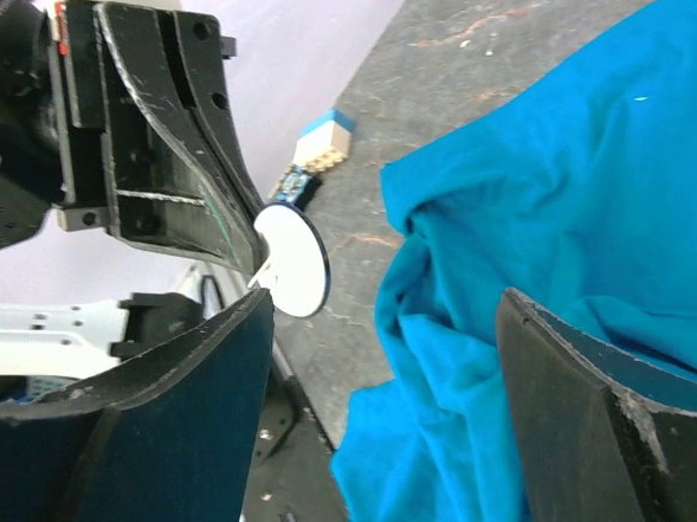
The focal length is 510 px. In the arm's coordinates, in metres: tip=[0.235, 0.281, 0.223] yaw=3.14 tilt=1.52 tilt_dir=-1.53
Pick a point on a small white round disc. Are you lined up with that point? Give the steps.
Small white round disc: at (292, 274)
Going straight down, the gripper lands at: (639, 439)
Error right in the picture ≈ -0.041 m
Error up in the picture ≈ 0.023 m
Picture right, in the arm's axes = (cos(yaw), sin(yaw)) = (cos(3.14), sin(3.14)) = (-1.000, 0.002)
Picture up, in the arm's axes = (-sin(yaw), cos(yaw)) = (-0.002, -1.000)
Move = error right × picture right + error up × picture up = -0.041 × (-1.000, 0.002) + 0.023 × (-0.002, -1.000) = (0.041, -0.023) m
Goal = tip + move = (0.235, 0.281) + (0.041, -0.023) = (0.276, 0.258) m
Length of the move = √(0.041² + (-0.023)²) = 0.047 m
Lined up (within 0.02 m)? 0.047 ≥ 0.02, so no
